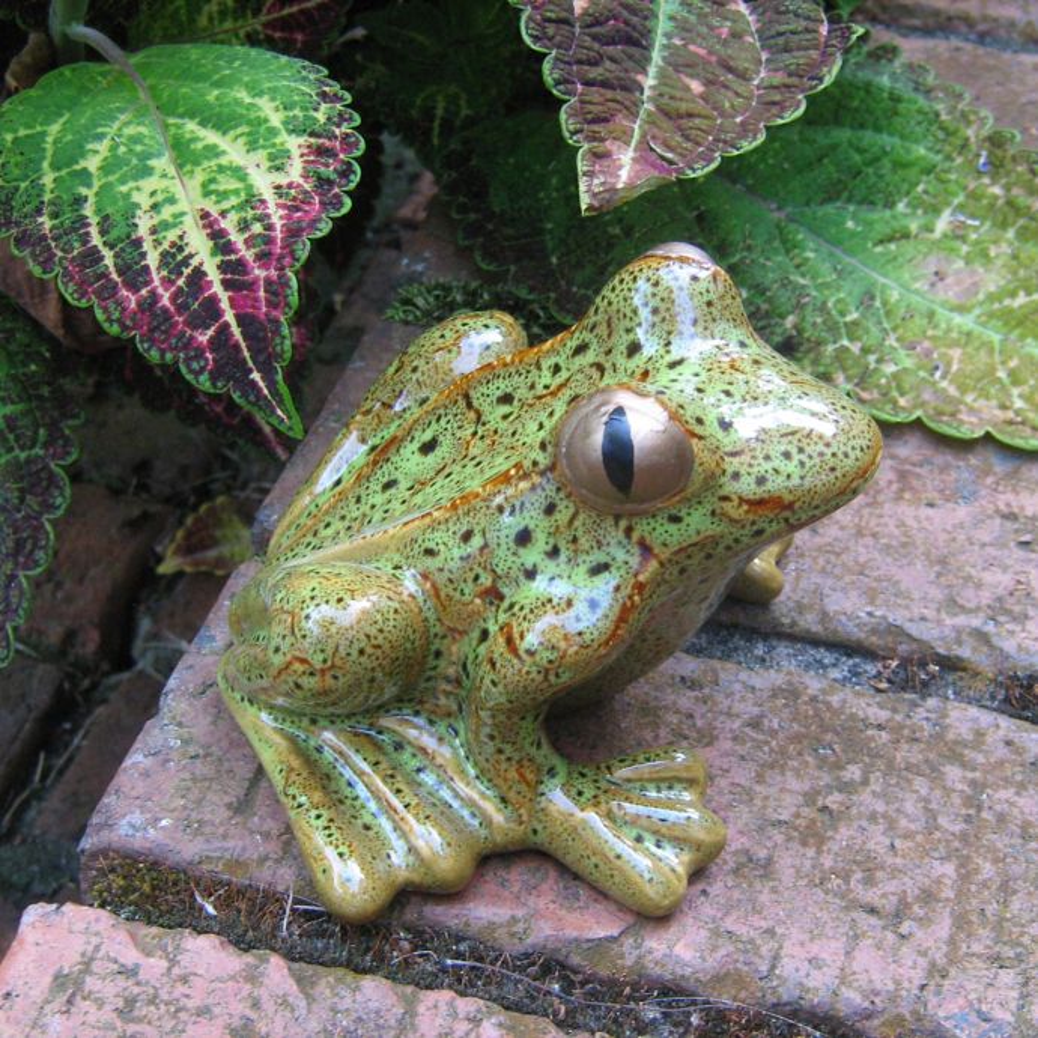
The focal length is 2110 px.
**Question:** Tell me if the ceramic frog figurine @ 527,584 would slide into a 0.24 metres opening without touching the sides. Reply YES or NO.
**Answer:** YES.

